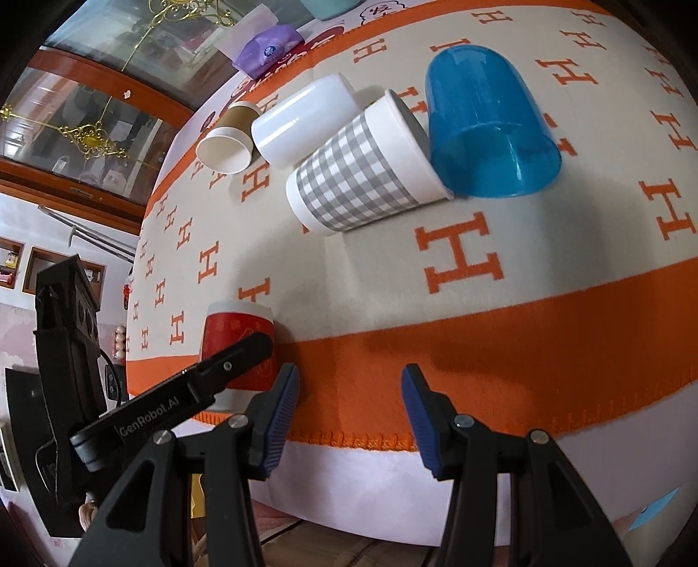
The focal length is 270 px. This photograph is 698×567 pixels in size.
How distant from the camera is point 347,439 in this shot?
162 millimetres

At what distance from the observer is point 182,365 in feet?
0.950

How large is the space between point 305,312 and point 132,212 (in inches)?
55.63

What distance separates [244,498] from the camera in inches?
1.99

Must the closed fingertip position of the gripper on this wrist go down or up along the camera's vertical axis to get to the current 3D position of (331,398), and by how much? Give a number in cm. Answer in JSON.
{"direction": "down", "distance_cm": 3.1}

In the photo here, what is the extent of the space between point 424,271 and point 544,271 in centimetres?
7.3

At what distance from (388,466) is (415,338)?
0.279 ft

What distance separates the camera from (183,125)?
24.10 inches

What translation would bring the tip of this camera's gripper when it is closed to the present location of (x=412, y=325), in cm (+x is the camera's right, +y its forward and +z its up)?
(3.6, 2.5, 2.2)

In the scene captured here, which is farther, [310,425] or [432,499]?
[310,425]

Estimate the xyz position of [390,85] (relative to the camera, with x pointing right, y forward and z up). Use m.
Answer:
(0.039, 0.195, 0.209)

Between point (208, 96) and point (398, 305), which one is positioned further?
point (208, 96)

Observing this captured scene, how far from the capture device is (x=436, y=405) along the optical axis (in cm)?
8.3

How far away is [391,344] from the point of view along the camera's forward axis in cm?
15.9

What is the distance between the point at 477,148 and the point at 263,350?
179 millimetres

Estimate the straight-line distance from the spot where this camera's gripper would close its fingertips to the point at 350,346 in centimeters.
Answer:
4.4

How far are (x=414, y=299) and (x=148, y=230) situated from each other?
0.650 meters

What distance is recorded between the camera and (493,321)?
0.428 feet

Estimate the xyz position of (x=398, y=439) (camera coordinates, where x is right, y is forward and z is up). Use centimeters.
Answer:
(2.9, 14.5, -8.5)

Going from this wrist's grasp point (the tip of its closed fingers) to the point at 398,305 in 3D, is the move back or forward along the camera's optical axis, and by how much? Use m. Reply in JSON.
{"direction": "forward", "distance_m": 0.032}

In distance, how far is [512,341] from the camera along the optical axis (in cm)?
12.3

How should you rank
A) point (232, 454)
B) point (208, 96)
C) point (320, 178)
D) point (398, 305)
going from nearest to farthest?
point (232, 454), point (320, 178), point (398, 305), point (208, 96)

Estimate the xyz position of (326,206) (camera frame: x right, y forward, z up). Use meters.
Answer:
(-0.013, 0.144, 0.053)

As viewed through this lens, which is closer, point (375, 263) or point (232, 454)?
point (232, 454)

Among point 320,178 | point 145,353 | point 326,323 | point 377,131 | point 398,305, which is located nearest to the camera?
point 377,131

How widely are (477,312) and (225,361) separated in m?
0.142

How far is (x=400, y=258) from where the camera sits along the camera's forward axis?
165 millimetres
